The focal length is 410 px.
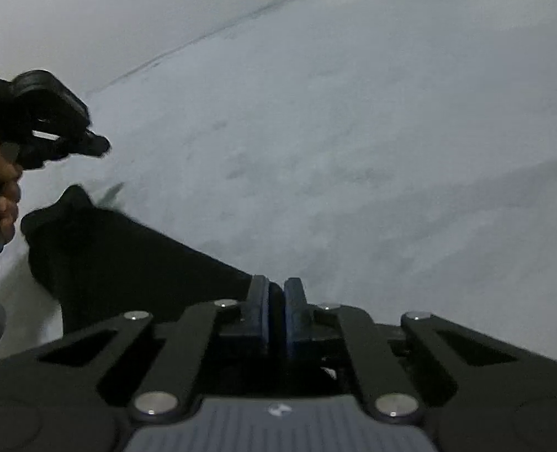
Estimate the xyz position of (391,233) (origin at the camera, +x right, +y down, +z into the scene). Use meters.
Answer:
(0.056, 0.004, 0.200)

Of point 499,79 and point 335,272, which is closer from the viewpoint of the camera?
point 335,272

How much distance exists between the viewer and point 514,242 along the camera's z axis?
0.536 ft

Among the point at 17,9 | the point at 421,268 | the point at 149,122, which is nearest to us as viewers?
the point at 421,268

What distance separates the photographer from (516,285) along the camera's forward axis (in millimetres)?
147

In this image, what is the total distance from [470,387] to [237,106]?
1.345 ft

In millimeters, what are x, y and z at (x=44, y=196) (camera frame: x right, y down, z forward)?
(-293, -32, 456)

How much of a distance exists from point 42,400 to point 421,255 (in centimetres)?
16.4

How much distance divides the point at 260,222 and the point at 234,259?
32 mm

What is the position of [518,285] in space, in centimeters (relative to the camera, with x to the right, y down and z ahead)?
(9.8, 2.6, 14.7)

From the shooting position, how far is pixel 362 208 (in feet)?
0.735

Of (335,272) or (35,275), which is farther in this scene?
(35,275)

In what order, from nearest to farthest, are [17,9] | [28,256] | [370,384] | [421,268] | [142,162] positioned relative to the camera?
[370,384] → [421,268] → [28,256] → [142,162] → [17,9]

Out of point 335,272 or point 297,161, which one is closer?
point 335,272

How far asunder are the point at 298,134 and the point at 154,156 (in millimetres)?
165

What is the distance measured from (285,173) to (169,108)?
0.320m

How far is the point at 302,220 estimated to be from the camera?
23.6 centimetres

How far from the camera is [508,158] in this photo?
206 mm

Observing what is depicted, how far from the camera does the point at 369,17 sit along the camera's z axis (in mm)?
555

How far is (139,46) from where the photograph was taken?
4.962 feet

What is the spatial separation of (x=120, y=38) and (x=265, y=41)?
1115mm

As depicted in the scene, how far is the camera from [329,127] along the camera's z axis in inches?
12.39

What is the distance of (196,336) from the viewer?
8.0 cm
